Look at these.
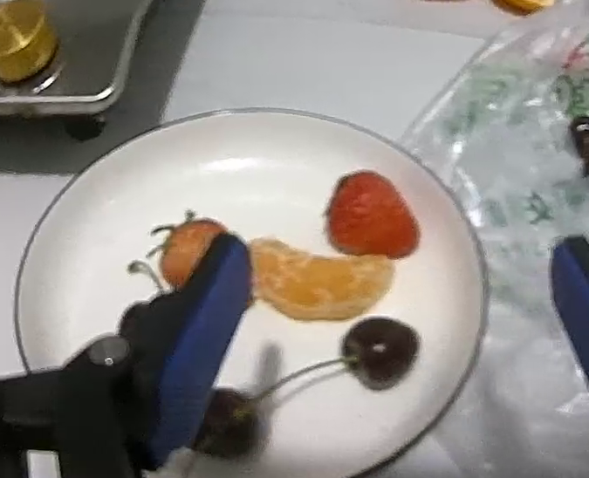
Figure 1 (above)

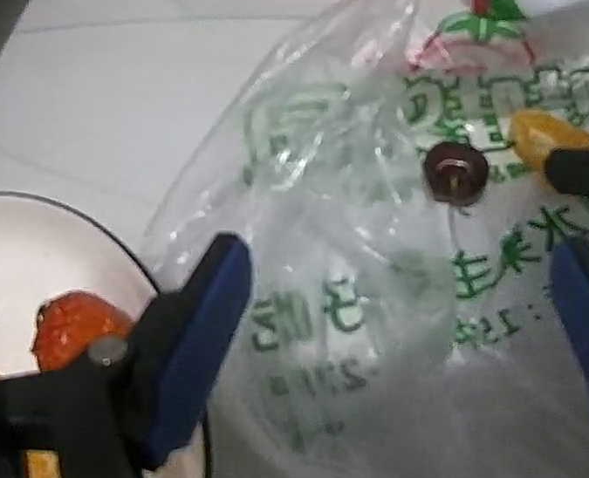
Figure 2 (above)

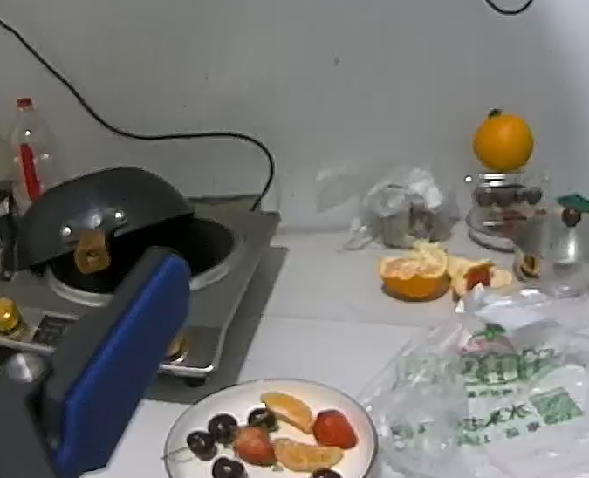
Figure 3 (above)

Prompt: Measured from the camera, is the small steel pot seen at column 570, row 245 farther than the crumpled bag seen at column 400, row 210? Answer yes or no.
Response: no

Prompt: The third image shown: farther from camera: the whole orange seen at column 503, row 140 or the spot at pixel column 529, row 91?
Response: the spot at pixel column 529, row 91

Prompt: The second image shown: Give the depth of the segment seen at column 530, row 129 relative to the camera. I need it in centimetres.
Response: 20.9 centimeters

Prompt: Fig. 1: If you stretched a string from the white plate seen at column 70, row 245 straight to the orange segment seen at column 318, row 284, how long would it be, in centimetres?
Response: 11.2 centimeters

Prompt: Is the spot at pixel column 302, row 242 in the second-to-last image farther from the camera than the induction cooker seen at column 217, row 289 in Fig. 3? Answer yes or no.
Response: no

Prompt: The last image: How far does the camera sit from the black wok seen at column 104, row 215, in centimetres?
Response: 69.6 centimeters

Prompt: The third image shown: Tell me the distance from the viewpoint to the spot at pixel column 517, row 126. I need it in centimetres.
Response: 73.9 centimeters

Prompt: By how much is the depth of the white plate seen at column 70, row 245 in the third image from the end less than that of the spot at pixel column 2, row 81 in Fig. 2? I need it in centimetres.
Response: 6.6 centimeters

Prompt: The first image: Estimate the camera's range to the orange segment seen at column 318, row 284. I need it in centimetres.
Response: 19.9 centimeters

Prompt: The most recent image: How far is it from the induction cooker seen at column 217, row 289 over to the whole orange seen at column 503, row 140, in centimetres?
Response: 46.2 centimeters

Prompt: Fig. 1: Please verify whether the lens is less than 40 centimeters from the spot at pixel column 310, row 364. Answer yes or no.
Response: yes

